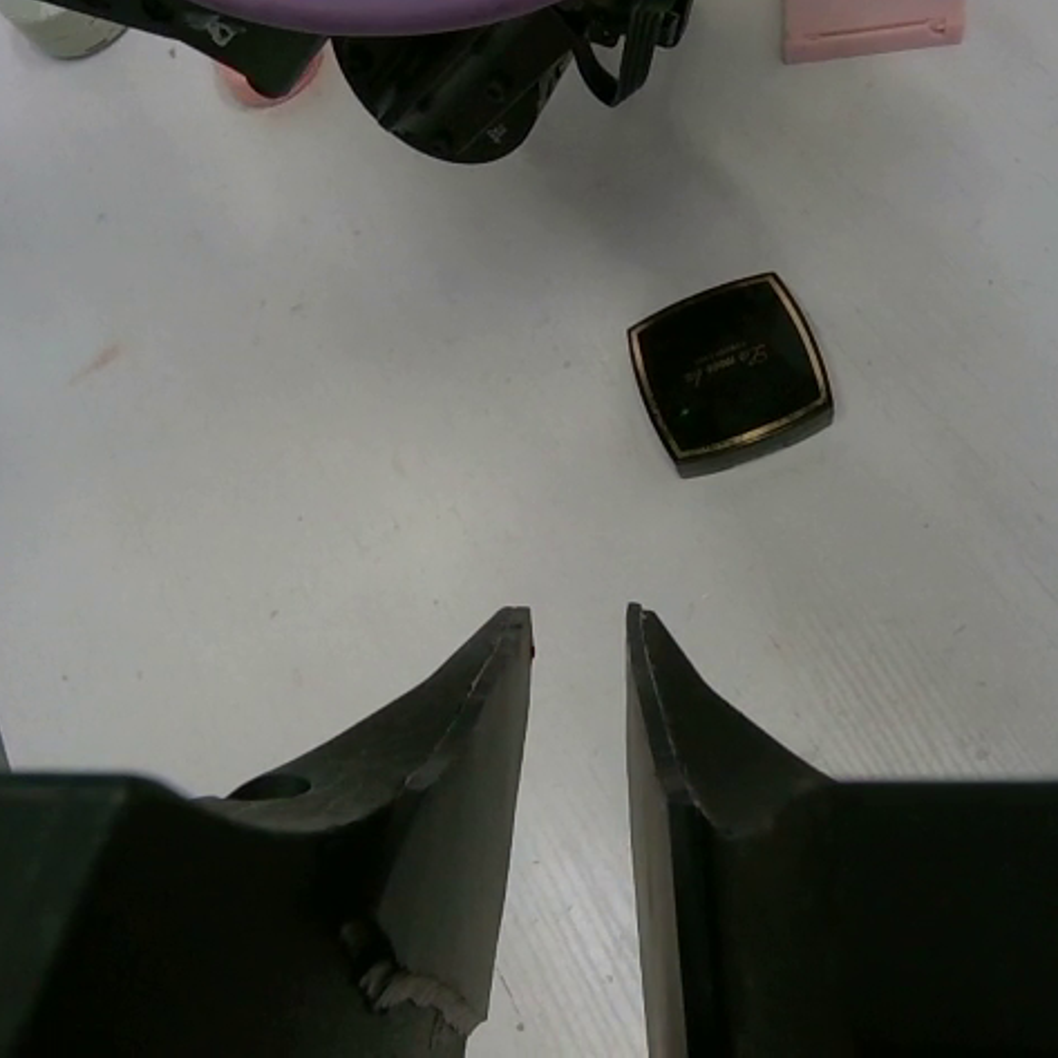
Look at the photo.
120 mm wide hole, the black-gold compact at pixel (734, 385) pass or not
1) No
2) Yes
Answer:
2) Yes
